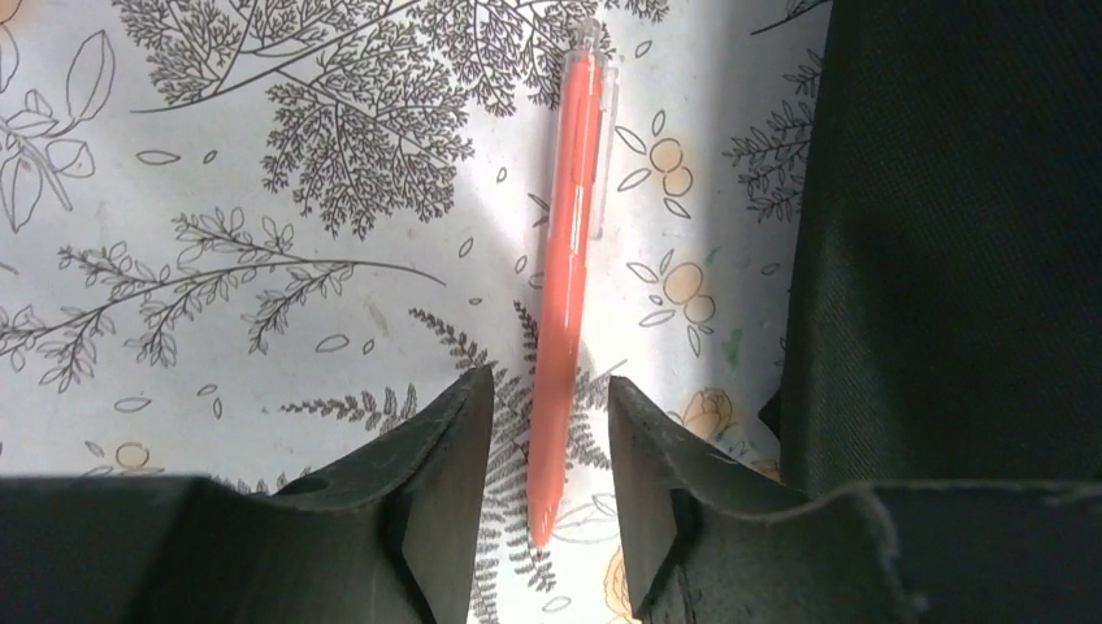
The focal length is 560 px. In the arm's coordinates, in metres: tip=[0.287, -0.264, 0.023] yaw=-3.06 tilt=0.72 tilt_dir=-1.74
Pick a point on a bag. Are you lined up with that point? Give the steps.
Bag: at (949, 234)
Where the gripper would land if lowered vertically: (542, 383)
Gap right in the picture ≈ 0.071 m
Gap up in the picture ≈ 0.042 m
Picture right, in the arm's axes = (cos(yaw), sin(yaw)) = (cos(-3.06), sin(-3.06)) = (-0.997, -0.082)
Picture up, in the arm's axes = (-sin(yaw), cos(yaw)) = (0.082, -0.997)
Move = gap right × picture right + gap up × picture up = 0.071 × (-0.997, -0.082) + 0.042 × (0.082, -0.997) = (-0.067, -0.048) m
Goal = tip + move = (0.287, -0.264) + (-0.067, -0.048) = (0.220, -0.312) m
Distance to move = √((-0.067)² + (-0.048)²) = 0.082 m
Lined up (within 0.02 m)? 0.082 ≥ 0.02, so no
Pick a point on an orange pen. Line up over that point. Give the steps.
Orange pen: at (573, 260)
Where the gripper would land if lowered vertically: (542, 383)
Gap right in the picture ≈ 0.008 m
Gap up in the picture ≈ 0.033 m
Picture right, in the arm's axes = (cos(yaw), sin(yaw)) = (cos(-3.06), sin(-3.06)) = (-0.997, -0.082)
Picture up, in the arm's axes = (-sin(yaw), cos(yaw)) = (0.082, -0.997)
Move = gap right × picture right + gap up × picture up = 0.008 × (-0.997, -0.082) + 0.033 × (0.082, -0.997) = (-0.005, -0.034) m
Goal = tip + move = (0.287, -0.264) + (-0.005, -0.034) = (0.282, -0.298) m
Distance to move = √((-0.005)² + (-0.034)²) = 0.034 m
Lined up before moving (within 0.02 m)? 0.034 ≥ 0.02, so no
